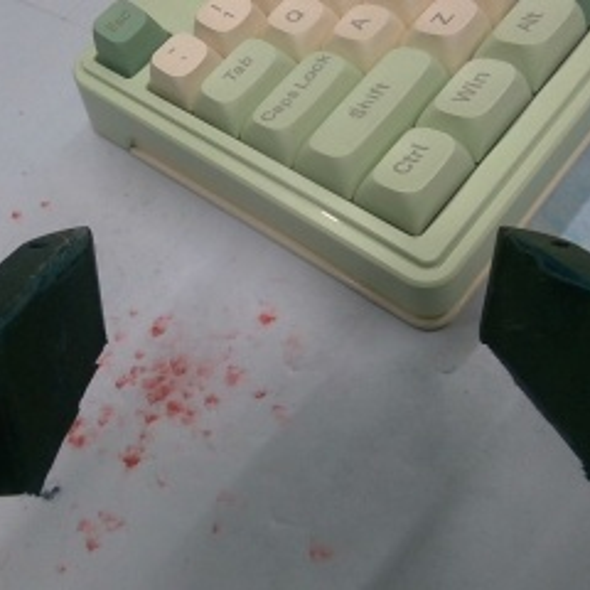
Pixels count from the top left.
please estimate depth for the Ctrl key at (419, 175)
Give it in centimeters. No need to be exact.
11 centimeters
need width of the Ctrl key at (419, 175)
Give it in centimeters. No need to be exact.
2 centimeters
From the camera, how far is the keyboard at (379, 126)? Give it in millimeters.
123 millimeters
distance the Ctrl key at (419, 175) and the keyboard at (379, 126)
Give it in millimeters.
17 millimeters
